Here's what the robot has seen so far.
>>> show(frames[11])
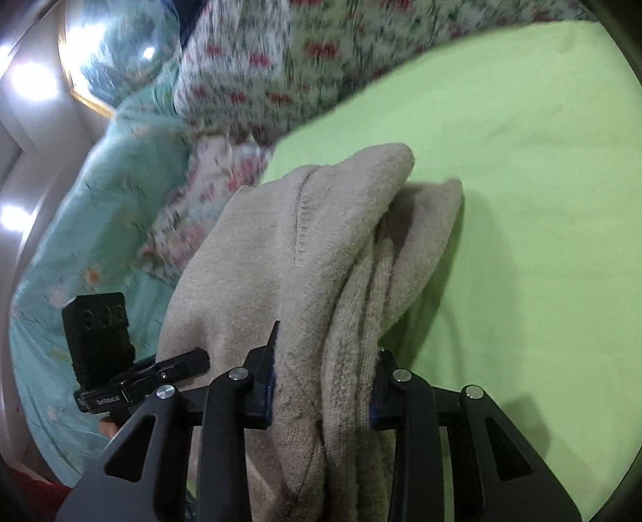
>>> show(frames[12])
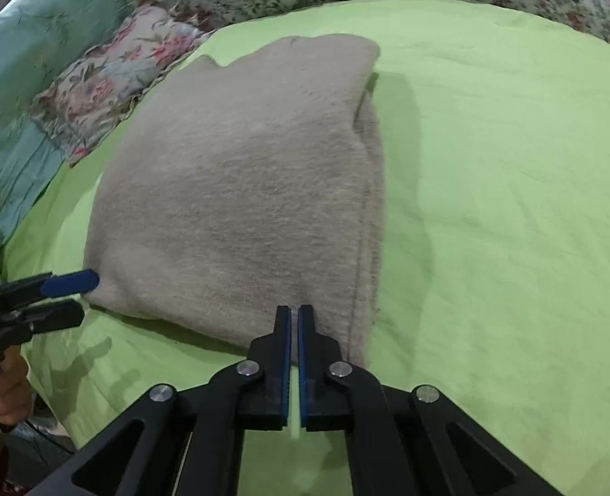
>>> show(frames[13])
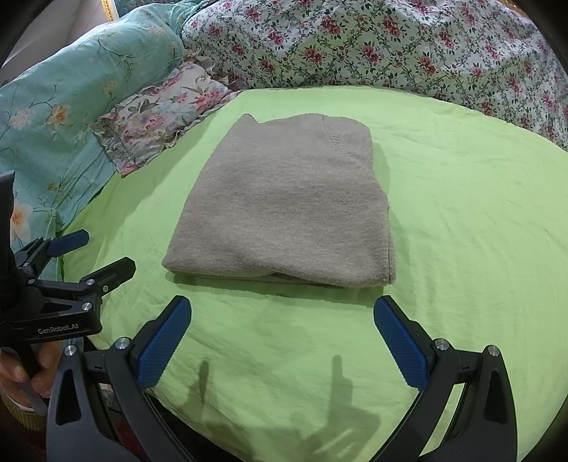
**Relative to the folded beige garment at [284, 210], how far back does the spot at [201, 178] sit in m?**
0.036

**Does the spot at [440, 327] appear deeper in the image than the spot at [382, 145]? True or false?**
False.

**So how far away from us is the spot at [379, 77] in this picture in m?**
0.405

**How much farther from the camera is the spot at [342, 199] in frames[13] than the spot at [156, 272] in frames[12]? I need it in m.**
0.068

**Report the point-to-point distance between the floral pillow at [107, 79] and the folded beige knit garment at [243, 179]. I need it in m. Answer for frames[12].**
0.550

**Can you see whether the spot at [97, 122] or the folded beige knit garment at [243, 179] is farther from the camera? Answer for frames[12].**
spot at [97, 122]

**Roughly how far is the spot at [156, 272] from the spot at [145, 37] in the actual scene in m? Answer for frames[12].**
0.586

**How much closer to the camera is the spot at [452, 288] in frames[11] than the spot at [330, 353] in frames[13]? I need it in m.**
0.032

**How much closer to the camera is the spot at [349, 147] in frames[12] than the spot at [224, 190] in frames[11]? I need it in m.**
0.380

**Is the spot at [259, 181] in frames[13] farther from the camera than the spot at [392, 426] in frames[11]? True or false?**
True.

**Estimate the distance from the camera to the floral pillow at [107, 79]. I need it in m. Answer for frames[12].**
0.393

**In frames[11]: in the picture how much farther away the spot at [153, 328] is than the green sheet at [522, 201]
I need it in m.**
0.412

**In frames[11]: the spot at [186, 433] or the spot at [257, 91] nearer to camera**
spot at [186, 433]

